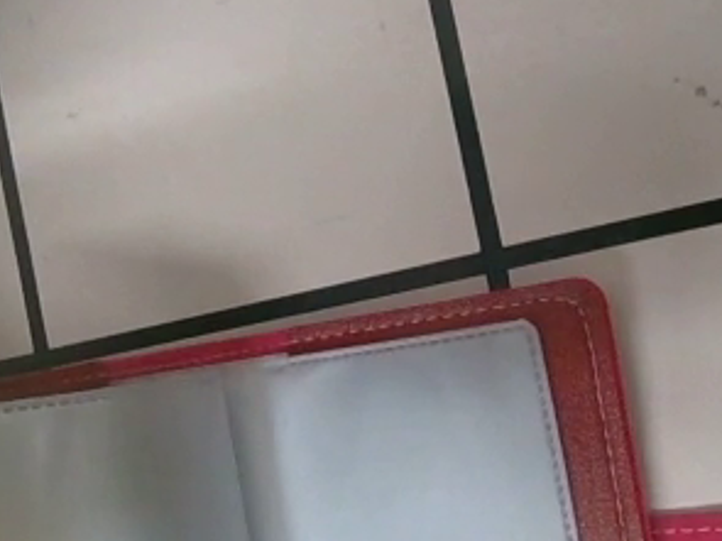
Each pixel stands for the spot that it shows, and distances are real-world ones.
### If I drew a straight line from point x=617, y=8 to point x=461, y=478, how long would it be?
3.3 in

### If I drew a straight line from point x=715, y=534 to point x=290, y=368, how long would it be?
3.1 in

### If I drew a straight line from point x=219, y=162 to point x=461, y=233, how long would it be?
2.0 in

